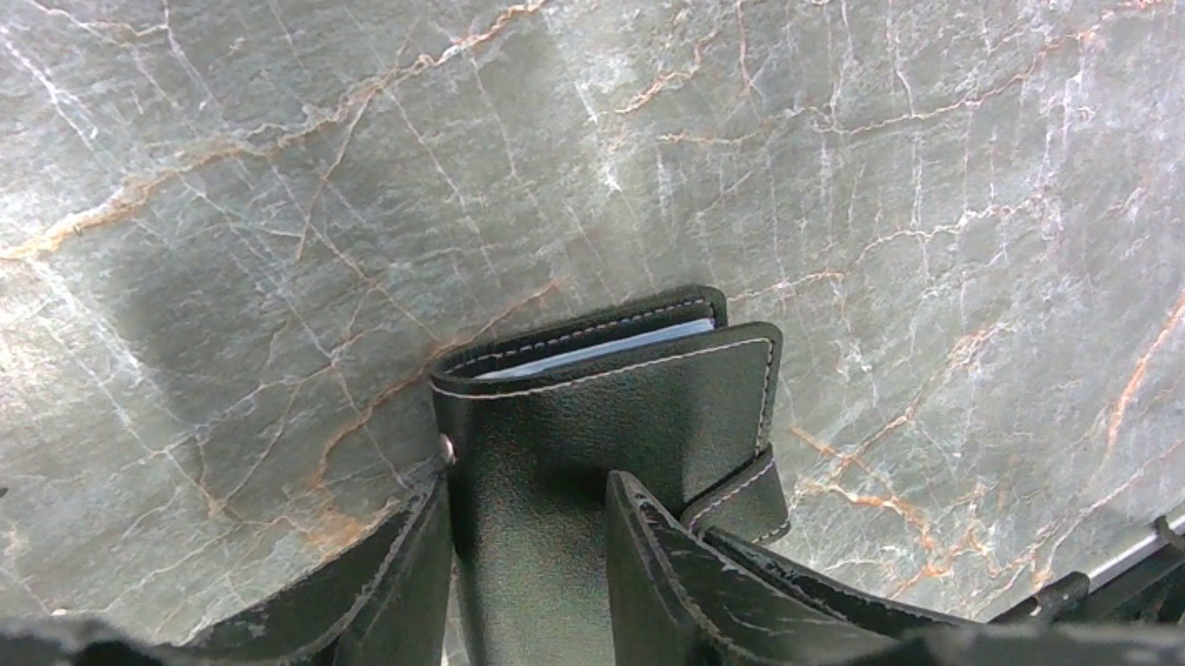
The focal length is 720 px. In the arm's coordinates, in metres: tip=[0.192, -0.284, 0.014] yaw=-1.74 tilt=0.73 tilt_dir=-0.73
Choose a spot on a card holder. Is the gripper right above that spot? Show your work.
Card holder: pixel (654, 408)
Going straight down, the gripper lands at: (525, 491)
Gap right in the image ≈ 0.028 m
Gap up in the image ≈ 0.016 m
Image right, in the arm's axes = (cos(yaw), sin(yaw)) = (cos(-1.74), sin(-1.74)) = (-0.168, -0.986)
Image up, in the arm's axes = (-sin(yaw), cos(yaw)) = (0.986, -0.168)
Move = gap right * image right + gap up * image up = 0.028 * (-0.168, -0.986) + 0.016 * (0.986, -0.168) = (0.011, -0.030) m
New position = tip + move = (0.192, -0.284) + (0.011, -0.030) = (0.203, -0.314) m
Distance to move = sqrt(0.011^2 + (-0.030)^2) = 0.032 m
Lined up (within 0.02 m)? 0.032 >= 0.02, so no
